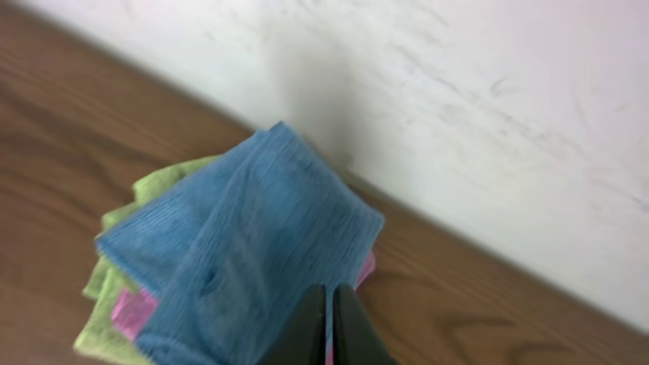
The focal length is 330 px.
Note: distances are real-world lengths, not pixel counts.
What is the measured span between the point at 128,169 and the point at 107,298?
11.6 cm

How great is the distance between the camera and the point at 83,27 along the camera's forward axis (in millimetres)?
338

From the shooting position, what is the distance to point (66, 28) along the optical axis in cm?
32.8

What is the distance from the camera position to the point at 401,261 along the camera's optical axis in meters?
0.36

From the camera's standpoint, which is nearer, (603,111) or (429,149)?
(603,111)

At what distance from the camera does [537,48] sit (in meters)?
0.24

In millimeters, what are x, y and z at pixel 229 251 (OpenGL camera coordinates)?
(-50, -35, -170)

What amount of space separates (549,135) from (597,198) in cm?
10.1

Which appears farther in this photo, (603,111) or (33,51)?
(33,51)

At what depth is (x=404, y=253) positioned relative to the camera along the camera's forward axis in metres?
0.37

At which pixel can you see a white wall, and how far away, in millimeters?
(456, 101), 292 millimeters

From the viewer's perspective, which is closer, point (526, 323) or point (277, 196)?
point (277, 196)

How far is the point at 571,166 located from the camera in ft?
1.00

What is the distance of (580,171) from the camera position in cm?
30.8

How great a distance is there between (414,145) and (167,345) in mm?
288

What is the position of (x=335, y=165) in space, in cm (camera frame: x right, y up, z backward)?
(1.0, 2.2, -41.4)

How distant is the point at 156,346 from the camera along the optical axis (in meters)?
0.13

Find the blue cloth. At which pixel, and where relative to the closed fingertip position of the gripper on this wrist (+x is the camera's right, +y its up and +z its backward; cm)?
[244,233], offset (-4.5, 0.6, -8.9)

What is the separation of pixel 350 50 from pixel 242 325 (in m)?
0.23
